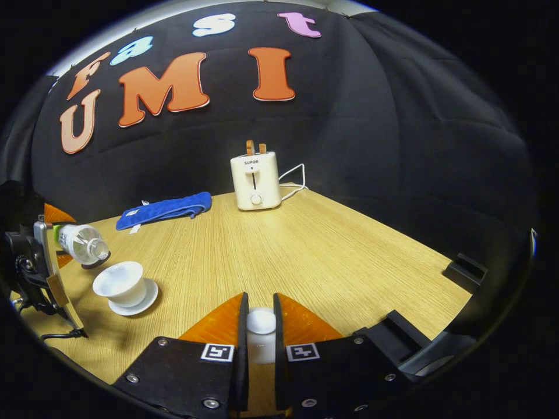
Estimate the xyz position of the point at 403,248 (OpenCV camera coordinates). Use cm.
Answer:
(22.3, 7.4, 27.2)

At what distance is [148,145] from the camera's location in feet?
1.835

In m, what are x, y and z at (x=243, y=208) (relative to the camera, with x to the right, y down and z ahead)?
(-0.104, -0.005, 0.538)

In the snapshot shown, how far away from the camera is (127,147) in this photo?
52.2cm

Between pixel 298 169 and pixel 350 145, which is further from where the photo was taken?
pixel 298 169

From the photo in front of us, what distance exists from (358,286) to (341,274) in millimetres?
35

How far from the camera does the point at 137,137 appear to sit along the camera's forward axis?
0.524m

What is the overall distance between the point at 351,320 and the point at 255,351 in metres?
0.127

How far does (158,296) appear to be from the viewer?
19.8 centimetres

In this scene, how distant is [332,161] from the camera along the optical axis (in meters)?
0.777

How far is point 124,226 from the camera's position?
1.544ft

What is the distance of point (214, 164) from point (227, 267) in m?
0.541

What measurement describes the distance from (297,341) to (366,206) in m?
0.772

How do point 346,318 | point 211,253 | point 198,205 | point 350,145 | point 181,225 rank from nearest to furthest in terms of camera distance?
1. point 346,318
2. point 211,253
3. point 181,225
4. point 198,205
5. point 350,145

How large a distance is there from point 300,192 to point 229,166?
0.305m

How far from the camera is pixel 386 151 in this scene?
62.1 centimetres

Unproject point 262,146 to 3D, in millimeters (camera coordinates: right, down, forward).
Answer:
(-48, -226, 558)

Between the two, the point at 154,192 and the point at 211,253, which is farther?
the point at 154,192

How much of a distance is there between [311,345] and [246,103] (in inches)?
31.42

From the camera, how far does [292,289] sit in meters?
0.219

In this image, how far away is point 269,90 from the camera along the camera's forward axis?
2.033 feet

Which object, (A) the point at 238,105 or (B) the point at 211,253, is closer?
(B) the point at 211,253

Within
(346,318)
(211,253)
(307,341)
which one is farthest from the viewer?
(211,253)
